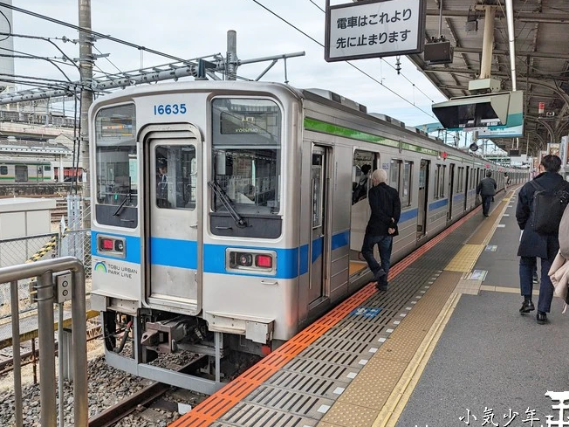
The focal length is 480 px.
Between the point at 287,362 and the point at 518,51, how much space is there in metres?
14.7

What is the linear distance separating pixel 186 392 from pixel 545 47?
14.9 metres

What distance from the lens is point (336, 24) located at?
273 inches

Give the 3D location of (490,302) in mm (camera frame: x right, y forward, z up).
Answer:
(2544, 6058, -1100)

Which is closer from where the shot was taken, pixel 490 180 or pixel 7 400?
pixel 7 400

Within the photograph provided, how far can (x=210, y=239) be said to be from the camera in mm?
4509

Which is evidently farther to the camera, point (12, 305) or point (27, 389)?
point (27, 389)

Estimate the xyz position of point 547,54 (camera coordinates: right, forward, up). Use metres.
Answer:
(7.43, 13.97, 4.50)

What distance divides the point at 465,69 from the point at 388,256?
43.1 ft

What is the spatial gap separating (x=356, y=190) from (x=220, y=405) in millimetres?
4095

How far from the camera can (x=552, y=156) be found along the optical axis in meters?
4.83

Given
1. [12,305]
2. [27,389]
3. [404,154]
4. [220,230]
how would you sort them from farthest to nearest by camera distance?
[404,154]
[27,389]
[220,230]
[12,305]

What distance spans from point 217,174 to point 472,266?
563cm

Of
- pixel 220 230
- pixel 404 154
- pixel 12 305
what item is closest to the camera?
pixel 12 305

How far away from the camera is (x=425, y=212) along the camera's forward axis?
10.8 meters

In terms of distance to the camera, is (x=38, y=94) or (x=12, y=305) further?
(x=38, y=94)

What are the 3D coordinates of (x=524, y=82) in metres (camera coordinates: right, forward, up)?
(9.64, 19.78, 5.26)

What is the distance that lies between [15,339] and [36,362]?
4.68 metres

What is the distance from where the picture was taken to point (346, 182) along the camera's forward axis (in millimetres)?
5881

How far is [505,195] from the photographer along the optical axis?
34.3 meters

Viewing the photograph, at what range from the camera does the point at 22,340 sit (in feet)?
19.6

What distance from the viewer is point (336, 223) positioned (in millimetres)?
5611

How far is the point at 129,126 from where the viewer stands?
480cm
